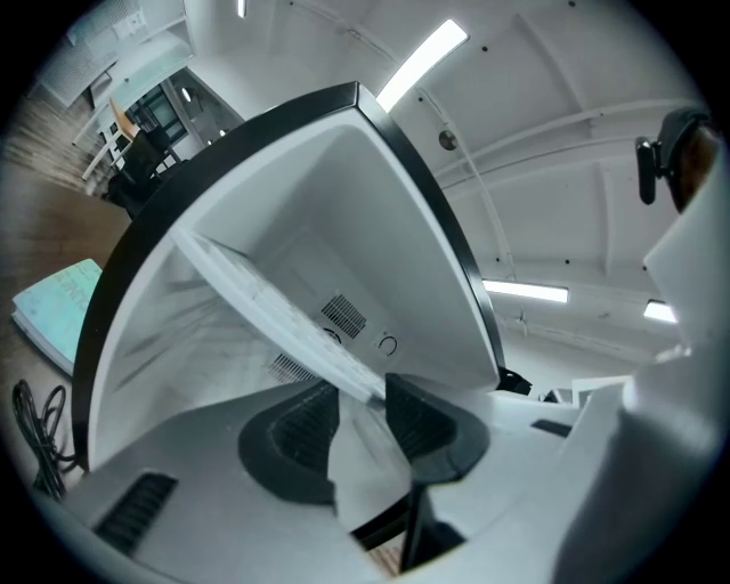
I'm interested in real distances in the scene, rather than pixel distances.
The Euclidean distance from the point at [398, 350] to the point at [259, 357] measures 28.3 cm.
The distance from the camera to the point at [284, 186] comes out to 9.6 cm.
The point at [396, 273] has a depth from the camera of 19.2 cm.
